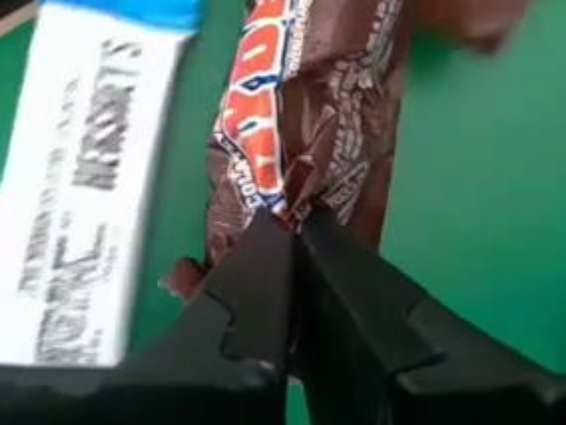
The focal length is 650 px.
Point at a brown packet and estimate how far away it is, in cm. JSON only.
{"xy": [299, 152], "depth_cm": 10.3}
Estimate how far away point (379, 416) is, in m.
0.058
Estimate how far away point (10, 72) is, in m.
0.139
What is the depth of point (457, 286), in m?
0.129
